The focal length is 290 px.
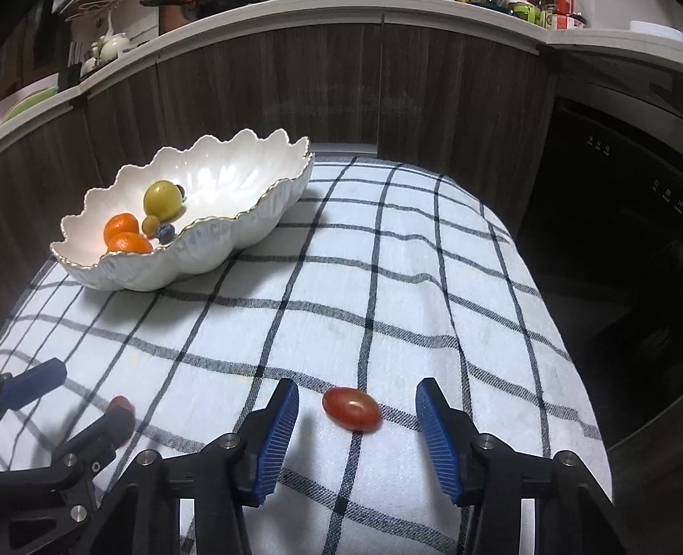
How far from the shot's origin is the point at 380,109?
1.946ft

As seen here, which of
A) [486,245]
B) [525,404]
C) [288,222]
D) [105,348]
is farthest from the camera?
[288,222]

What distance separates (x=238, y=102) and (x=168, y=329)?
65.0cm

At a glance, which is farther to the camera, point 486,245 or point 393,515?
point 486,245

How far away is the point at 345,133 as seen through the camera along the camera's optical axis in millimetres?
646

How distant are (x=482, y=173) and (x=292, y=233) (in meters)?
0.592

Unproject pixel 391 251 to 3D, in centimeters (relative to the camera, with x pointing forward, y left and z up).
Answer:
(23.5, -4.0, 2.1)

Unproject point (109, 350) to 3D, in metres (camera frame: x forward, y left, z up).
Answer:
(0.168, 0.179, -0.049)

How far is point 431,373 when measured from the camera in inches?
5.77

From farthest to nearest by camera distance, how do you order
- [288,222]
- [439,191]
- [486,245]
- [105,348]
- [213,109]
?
[213,109] > [439,191] > [288,222] > [486,245] > [105,348]

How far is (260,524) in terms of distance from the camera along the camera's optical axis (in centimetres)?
9.2

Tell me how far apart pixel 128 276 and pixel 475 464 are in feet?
0.701

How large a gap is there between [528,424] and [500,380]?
0.030m

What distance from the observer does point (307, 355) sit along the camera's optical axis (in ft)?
0.539

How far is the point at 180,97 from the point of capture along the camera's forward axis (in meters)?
0.594

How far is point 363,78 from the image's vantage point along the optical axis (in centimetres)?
54.7

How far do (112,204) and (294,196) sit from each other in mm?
252

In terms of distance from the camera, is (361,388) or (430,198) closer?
(361,388)

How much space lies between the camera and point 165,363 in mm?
162

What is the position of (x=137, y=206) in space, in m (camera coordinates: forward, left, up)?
(0.306, 0.262, 0.098)

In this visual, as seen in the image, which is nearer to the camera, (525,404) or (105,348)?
(525,404)

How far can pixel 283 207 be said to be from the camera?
0.215 meters

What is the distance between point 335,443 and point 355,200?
0.816 ft
